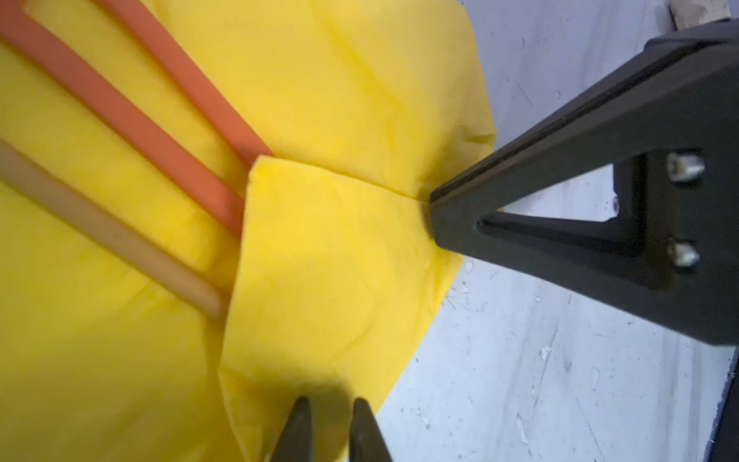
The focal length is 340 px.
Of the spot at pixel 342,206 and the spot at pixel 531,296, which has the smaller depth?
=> The spot at pixel 342,206
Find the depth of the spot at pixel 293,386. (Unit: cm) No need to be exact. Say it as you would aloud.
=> Nine centimetres
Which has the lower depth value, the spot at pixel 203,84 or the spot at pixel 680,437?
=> The spot at pixel 203,84
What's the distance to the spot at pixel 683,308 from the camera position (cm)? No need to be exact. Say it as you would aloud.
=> Ten centimetres
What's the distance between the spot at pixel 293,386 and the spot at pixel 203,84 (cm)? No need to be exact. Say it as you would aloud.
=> Eight centimetres
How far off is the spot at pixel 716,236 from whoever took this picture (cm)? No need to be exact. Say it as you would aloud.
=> Nine centimetres
